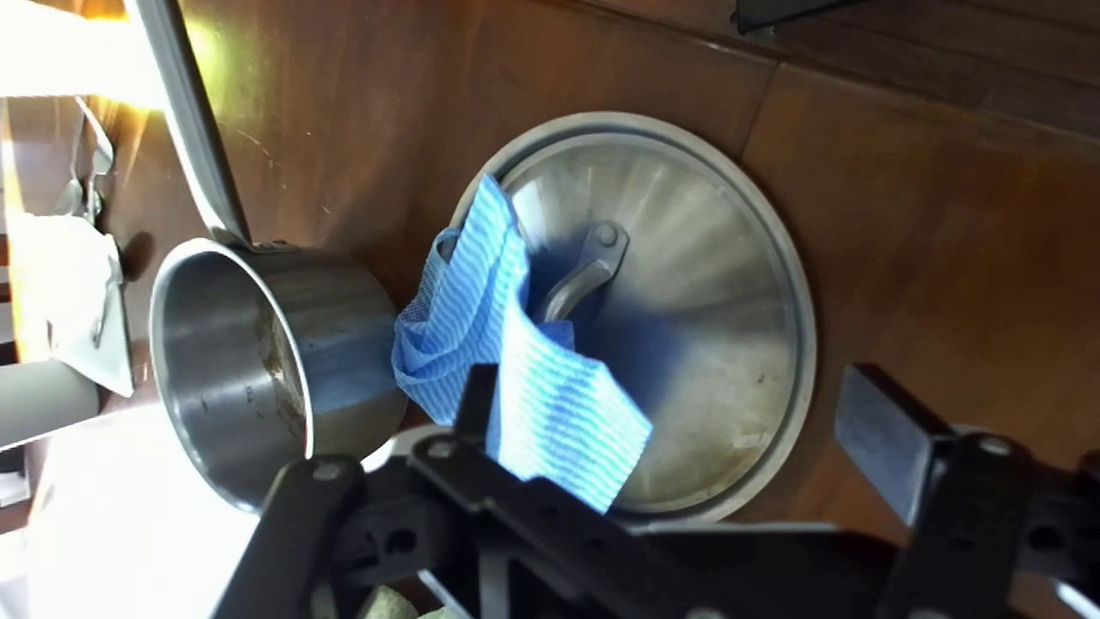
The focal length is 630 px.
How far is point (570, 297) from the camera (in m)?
0.278
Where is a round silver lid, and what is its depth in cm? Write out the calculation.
Pixel: (697, 323)
Endpoints: (593, 112), (753, 494)
Size in pixels = sqrt((753 - 593)**2 + (494 - 112)**2) = 414 px
Real size ~ 17.9 cm
Distance from the camera = focal length * real size / size in pixels = 630 * 17.9 / 414 = 27.2 cm
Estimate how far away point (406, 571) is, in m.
0.117
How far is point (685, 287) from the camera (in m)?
0.272
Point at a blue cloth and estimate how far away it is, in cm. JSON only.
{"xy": [571, 428], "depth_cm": 23.3}
